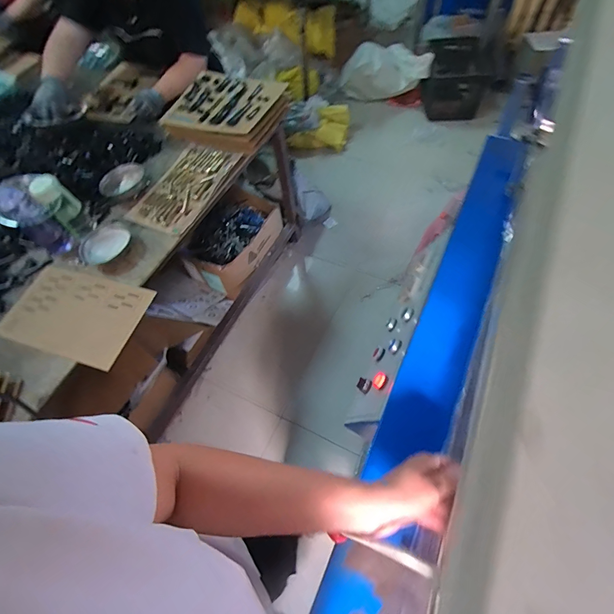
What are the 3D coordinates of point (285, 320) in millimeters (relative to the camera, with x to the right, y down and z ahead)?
(-108, 72, 1780)

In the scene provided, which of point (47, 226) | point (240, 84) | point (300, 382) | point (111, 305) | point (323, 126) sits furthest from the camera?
point (323, 126)

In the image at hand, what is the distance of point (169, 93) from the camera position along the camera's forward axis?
1475mm

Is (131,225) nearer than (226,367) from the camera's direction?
Yes

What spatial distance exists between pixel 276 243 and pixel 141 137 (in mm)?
729

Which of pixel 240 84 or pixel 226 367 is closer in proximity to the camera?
pixel 240 84

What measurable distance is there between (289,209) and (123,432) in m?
1.645

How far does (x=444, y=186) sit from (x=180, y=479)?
7.099 ft

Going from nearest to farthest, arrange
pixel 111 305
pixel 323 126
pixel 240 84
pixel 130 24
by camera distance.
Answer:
1. pixel 111 305
2. pixel 240 84
3. pixel 130 24
4. pixel 323 126

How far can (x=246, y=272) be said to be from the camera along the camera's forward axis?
169.7 cm

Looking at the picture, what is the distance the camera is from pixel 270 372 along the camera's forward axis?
167.9 cm

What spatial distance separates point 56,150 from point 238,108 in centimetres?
63.9

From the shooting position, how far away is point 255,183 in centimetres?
206.4

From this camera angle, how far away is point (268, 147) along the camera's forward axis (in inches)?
71.61

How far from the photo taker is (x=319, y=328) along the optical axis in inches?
68.51

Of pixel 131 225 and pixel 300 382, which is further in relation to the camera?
pixel 300 382

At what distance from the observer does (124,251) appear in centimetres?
100.8

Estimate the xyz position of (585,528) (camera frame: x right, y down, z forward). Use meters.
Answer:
(0.082, 0.066, 0.103)

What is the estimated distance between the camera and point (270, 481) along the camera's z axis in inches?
14.77

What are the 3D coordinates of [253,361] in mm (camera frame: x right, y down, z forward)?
(-261, 266, 1702)

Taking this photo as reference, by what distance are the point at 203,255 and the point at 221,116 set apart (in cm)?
63.5

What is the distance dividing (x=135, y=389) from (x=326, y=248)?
1.246 metres

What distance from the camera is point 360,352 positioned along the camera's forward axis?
64.48 inches
